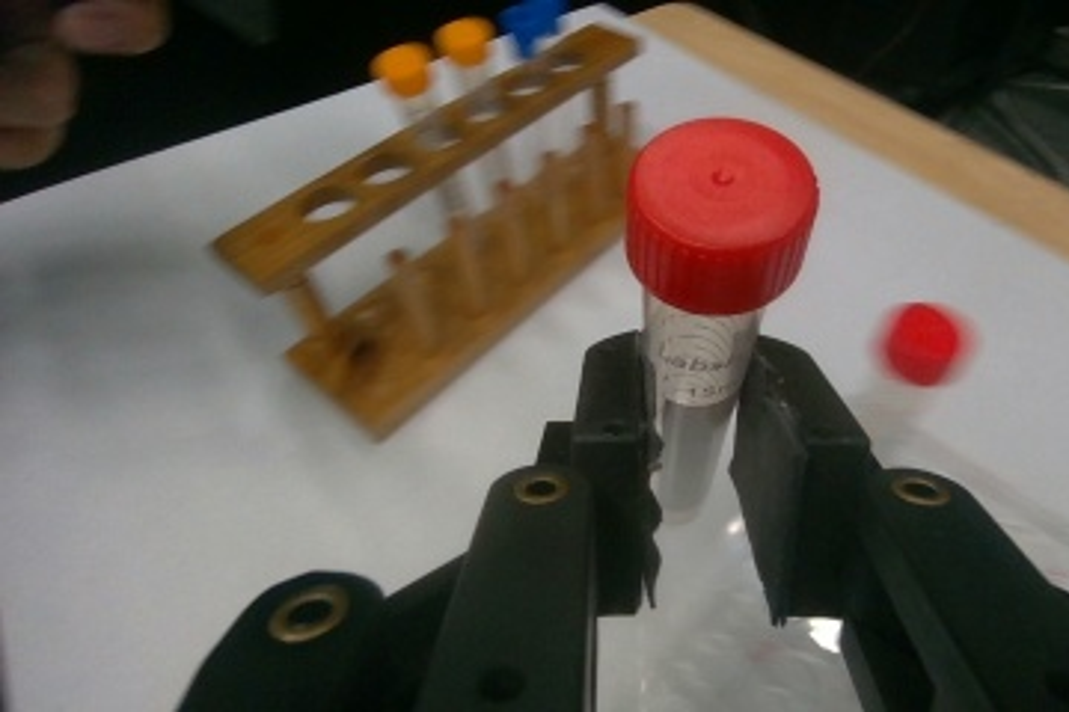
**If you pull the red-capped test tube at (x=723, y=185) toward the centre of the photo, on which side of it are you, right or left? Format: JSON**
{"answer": "left"}

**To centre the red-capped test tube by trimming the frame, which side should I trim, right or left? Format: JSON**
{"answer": "left"}

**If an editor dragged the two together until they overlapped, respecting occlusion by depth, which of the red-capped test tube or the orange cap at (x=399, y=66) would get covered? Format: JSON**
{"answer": "the orange cap"}

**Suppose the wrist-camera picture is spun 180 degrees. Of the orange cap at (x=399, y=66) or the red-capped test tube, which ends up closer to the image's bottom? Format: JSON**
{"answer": "the orange cap"}

